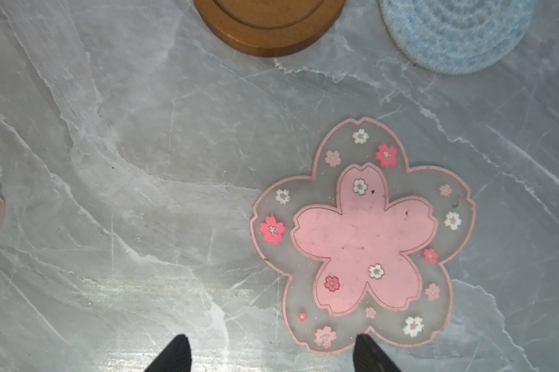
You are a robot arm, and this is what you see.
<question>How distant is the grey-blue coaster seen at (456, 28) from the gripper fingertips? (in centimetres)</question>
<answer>21.4 cm.</answer>
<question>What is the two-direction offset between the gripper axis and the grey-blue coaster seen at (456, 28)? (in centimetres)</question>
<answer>Right by 12.5 cm / up by 11.3 cm.</answer>
